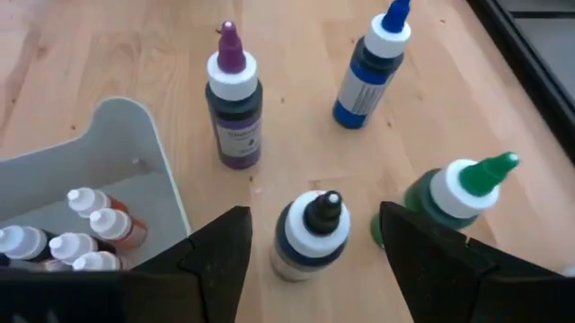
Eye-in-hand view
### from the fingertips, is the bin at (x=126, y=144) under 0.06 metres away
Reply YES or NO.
NO

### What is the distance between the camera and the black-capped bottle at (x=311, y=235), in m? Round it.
0.12 metres

